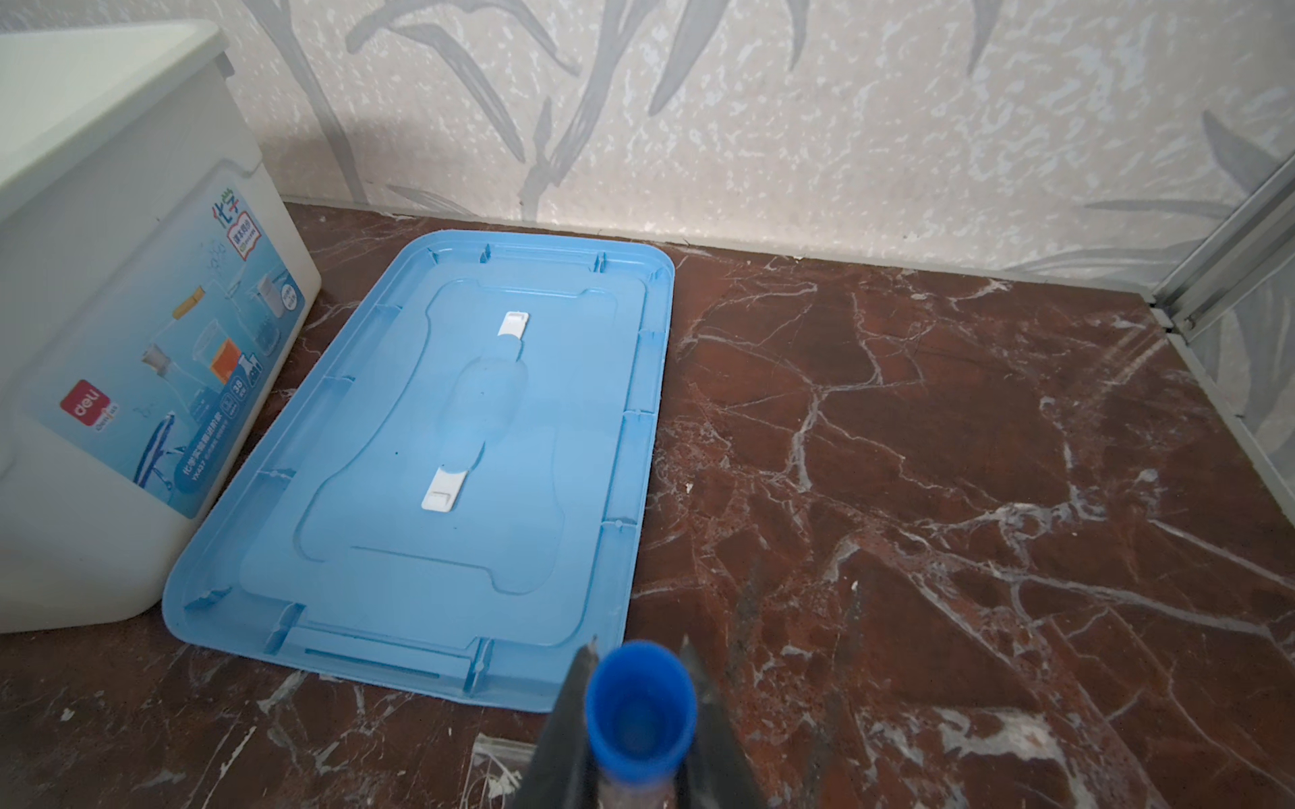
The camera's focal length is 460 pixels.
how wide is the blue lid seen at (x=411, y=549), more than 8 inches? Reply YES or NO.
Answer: YES
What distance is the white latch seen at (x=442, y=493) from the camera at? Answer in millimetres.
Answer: 278
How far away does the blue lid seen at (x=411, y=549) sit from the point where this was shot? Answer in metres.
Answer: 0.260
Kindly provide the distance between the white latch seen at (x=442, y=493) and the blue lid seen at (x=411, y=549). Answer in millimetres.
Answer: 34
